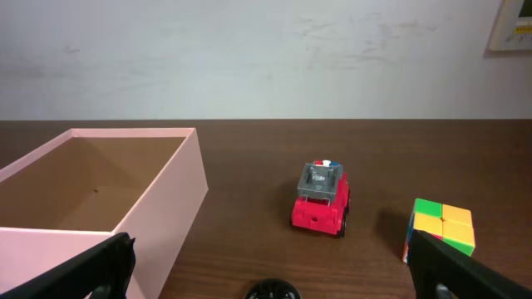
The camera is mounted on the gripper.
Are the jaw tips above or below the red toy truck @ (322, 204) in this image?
Below
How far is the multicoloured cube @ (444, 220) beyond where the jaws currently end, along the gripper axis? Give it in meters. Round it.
Approx. 0.14 metres
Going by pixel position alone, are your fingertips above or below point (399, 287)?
Above
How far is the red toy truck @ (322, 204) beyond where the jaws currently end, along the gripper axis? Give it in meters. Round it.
Approx. 0.16 metres
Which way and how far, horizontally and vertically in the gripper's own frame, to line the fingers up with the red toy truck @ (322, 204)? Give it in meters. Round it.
Right: 0.06 metres; down: 0.10 metres
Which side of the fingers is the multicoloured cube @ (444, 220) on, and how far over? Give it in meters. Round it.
Right: 0.17 metres
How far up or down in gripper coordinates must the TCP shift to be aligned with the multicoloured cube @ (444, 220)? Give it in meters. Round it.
Down: 0.10 metres
